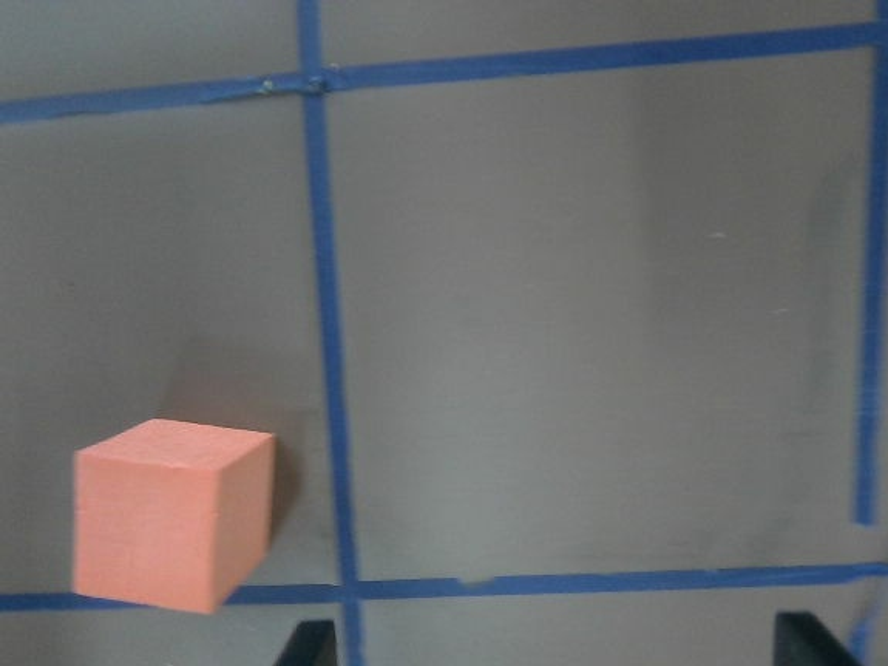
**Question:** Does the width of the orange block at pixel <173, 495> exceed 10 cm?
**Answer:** no

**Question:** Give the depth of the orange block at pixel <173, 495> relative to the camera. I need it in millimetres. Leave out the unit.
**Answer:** 284

